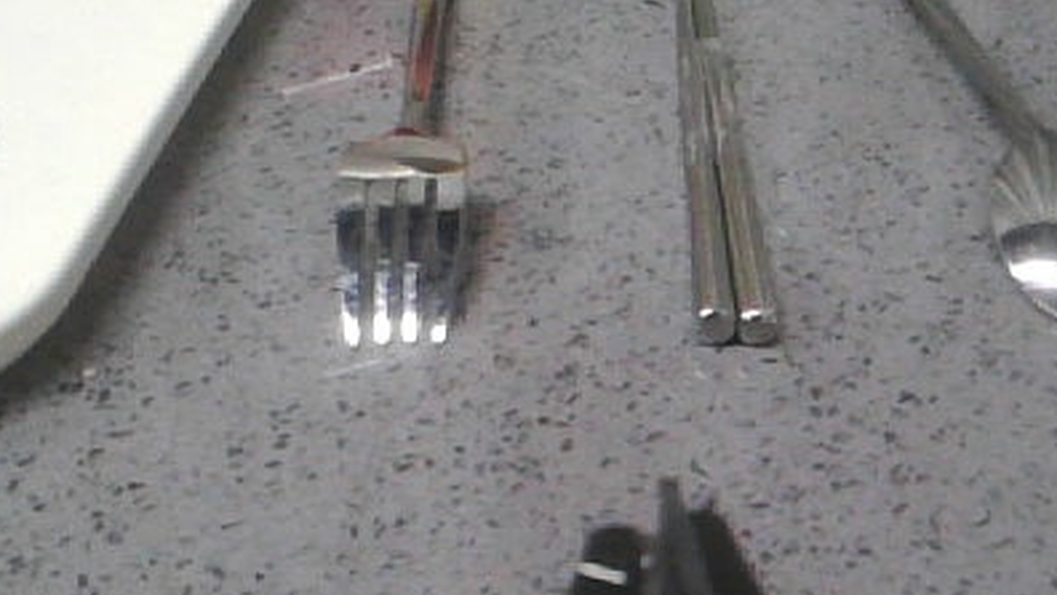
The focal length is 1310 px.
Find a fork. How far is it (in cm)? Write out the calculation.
Location: (401, 228)
Opposite edges: (356, 142), (457, 142)
Apparent size = 457 - 356 = 101 px
Real size ~ 1.8 cm
Depth = focal length * real size / apparent size = 1310 * 1.8 / 101 = 23.3 cm
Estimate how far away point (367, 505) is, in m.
0.192
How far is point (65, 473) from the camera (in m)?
0.196
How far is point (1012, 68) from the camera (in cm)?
32.0
